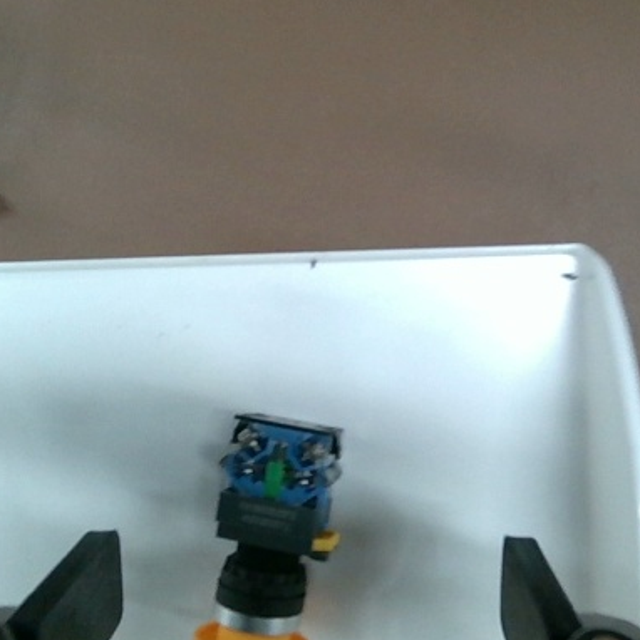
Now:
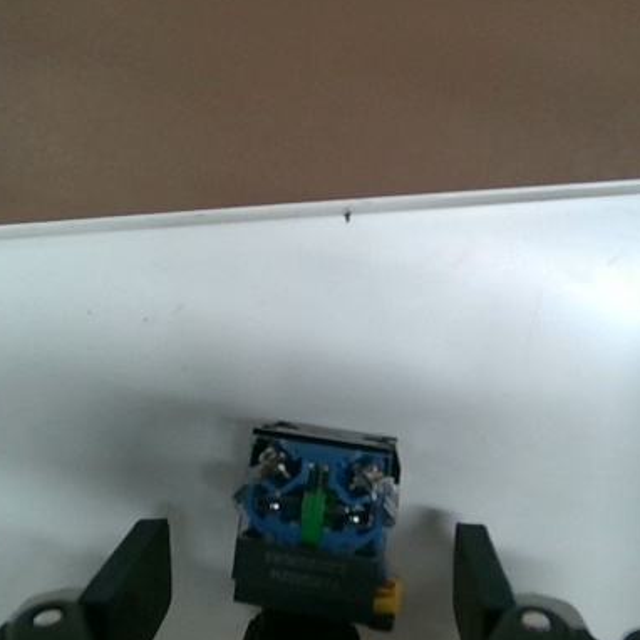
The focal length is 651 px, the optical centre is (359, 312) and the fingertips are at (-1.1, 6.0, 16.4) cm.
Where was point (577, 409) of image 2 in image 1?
[475, 412]
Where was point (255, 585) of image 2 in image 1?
[231, 526]
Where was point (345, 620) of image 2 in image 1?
[294, 552]
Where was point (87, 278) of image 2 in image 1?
[120, 303]
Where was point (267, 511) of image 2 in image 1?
[242, 474]
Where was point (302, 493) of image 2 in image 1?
[267, 462]
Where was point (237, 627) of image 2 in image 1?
[219, 556]
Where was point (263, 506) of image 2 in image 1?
[240, 470]
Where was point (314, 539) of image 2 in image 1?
[274, 495]
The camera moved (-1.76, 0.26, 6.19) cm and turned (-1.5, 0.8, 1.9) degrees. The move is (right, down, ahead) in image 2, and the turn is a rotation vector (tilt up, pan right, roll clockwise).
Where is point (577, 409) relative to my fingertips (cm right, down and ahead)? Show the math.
Same point in image 1: (475, 412)
Lens distortion: small
With the camera's turn undone = (475, 412) rotated by (1.5, -0.8, -1.9) degrees = (468, 391)
Shift in x = 468 − 577 = -109 px
Pixels from centre = 468 − 359 = 109 px
Depth = (focal length × move right − pixels from centre × move ahead) ÷ shift = (651 × (-1.76) − 109 × 6.19) ÷ (-109) = (-1145.76 − 674.71) ÷ (-109) = -1820.47 ÷ (-109) = 16.7 cm
Right of the camera = (x − centre x) × depth ÷ focal length = (577 − 359) × 16.7 ÷ 651 = 5.6 cm
Down from the camera = (y − centre y) × depth ÷ focal length = (409 − 312) × 16.7 ÷ 651 = 2.5 cm
From the fingertips = (right, down, depth) − fingertips = (5.6, 2.5, 16.7) − (-1.1, 6.0, 16.4) = (6.7, -3.5, 0.3) cm
Between the fingers? no
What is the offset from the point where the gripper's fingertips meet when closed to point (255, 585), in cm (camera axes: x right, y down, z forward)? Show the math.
Same point in image 1: (231, 526)
Lens distortion: small
With the camera's turn undone = (231, 526) rotated by (1.5, -0.8, -1.9) degrees = (229, 512)
Shift in y = 512 − 585 = -73 px
Pixels from centre = 512 − 312 = 200 px
Depth = (focal length × move down − pixels from centre × move ahead) ÷ shift = (651 × 0.26 − 200 × 6.19) ÷ (-73) = (169.26 − 1238) ÷ (-73) = -1068.74 ÷ (-73) = 14.6 cm
Right of the camera = (x − centre x) × depth ÷ focal length = (255 − 359) × 14.6 ÷ 651 = -2.3 cm
Down from the camera = (y − centre y) × depth ÷ focal length = (585 − 312) × 14.6 ÷ 651 = 6.1 cm
From the fingertips = (right, down, depth) − fingertips = (-2.3, 6.1, 14.6) − (-1.1, 6.0, 16.4) = (-1.2, 0.1, -1.8) cm
Between the fingers? yes
